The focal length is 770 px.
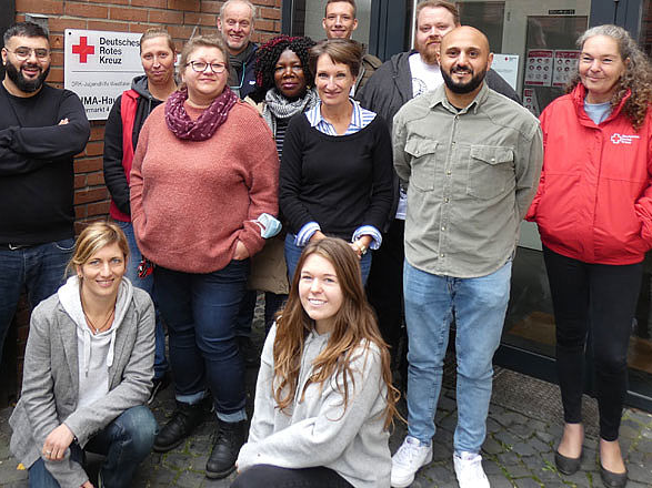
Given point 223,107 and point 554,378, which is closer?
point 223,107

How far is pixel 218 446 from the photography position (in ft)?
12.9

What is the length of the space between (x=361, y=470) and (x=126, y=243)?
4.88 ft

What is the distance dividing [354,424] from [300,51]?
204 cm

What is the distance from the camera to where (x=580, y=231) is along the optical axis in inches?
143

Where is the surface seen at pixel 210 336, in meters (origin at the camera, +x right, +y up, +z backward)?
(-0.57, -0.46, -3.82)

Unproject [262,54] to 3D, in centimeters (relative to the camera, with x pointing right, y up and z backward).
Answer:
(-34, 101, -412)

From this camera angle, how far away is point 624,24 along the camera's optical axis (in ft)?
14.3

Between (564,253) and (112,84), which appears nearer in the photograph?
(564,253)

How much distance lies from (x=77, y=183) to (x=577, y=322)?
3025 millimetres

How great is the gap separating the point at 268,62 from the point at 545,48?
1.81m

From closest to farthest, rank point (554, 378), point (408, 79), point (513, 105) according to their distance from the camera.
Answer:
point (513, 105), point (408, 79), point (554, 378)

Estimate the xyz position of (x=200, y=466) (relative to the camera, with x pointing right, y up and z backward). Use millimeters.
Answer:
(-643, -1140, -3939)

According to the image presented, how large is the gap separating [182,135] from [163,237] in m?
0.50

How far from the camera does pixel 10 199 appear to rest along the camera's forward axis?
12.8ft

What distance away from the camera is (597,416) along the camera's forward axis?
451 cm

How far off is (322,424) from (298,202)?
4.12ft

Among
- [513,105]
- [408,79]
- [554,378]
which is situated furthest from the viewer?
[554,378]

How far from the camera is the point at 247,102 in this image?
400 centimetres

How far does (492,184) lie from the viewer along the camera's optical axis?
346cm

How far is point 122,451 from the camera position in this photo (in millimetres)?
3454

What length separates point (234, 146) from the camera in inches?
144
